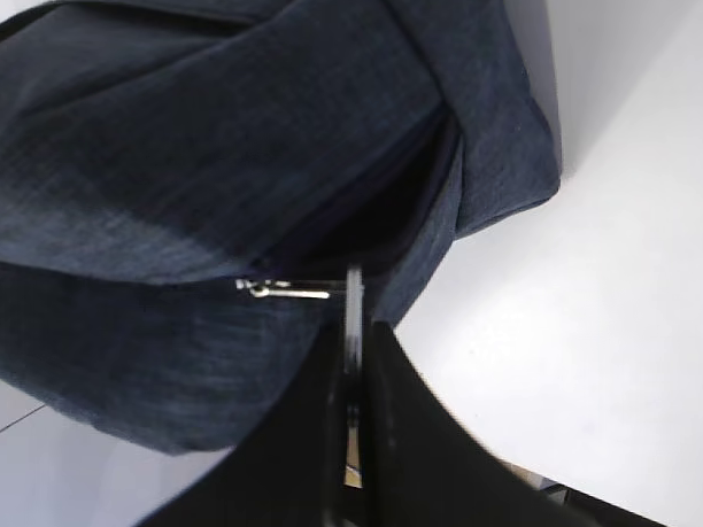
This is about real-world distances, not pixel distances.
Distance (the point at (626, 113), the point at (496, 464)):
17.7 cm
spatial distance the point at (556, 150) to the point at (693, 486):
16.6 cm
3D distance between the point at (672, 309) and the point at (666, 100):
8.5 cm
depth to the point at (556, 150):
23.0 cm
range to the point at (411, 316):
34.2 cm
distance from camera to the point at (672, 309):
22.8 cm
